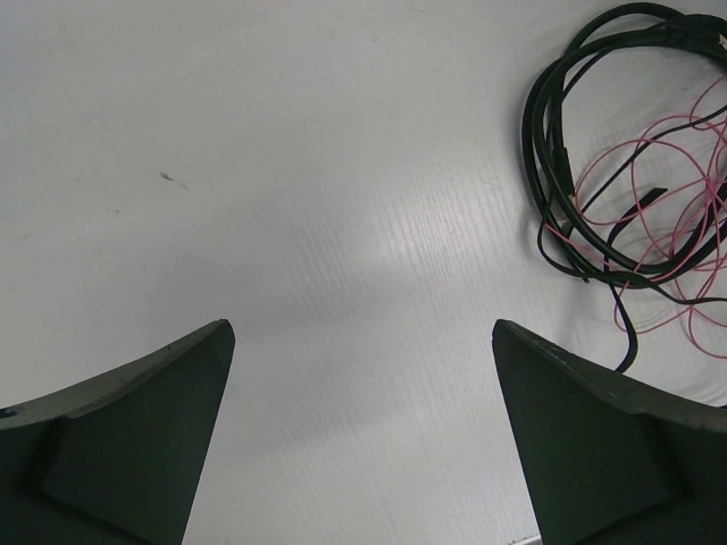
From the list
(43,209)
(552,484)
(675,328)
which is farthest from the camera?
(675,328)

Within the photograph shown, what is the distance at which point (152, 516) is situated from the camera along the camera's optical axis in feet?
0.315

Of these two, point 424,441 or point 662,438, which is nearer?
point 662,438

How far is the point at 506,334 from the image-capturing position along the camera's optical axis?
13.8 cm

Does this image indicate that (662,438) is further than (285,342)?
No

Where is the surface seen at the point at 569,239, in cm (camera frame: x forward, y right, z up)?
(25.0, 11.5, 2.3)

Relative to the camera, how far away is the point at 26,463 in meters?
0.061

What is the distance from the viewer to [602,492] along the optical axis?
0.268 feet

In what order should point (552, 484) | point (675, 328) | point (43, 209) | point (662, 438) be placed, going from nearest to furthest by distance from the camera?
1. point (662, 438)
2. point (552, 484)
3. point (43, 209)
4. point (675, 328)

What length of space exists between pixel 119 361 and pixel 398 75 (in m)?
0.221

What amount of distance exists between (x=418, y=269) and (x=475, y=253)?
3.3cm

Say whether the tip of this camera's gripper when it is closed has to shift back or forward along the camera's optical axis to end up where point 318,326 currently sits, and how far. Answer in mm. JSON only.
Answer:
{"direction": "forward", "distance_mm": 102}

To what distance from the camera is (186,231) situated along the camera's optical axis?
0.800 ft

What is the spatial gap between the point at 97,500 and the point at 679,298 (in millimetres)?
296

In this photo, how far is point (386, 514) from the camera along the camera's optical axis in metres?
0.263

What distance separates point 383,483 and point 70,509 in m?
0.216

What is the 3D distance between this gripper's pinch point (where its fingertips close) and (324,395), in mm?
119

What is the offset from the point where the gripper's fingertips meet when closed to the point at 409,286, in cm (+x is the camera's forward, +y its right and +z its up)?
(10.2, 2.6, 1.3)

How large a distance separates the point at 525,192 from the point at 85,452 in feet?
0.775

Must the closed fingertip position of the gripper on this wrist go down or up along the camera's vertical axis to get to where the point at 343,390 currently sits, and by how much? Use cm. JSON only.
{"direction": "down", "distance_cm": 4.6}

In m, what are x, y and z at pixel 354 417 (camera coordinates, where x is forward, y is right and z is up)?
(0.257, -0.006, -0.079)

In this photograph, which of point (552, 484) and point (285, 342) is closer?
point (552, 484)

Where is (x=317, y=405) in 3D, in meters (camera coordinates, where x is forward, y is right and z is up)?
(0.255, -0.028, -0.072)

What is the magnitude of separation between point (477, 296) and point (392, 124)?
0.352ft

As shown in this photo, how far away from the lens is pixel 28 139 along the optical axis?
0.774 ft

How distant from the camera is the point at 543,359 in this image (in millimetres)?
109

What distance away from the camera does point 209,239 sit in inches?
9.63
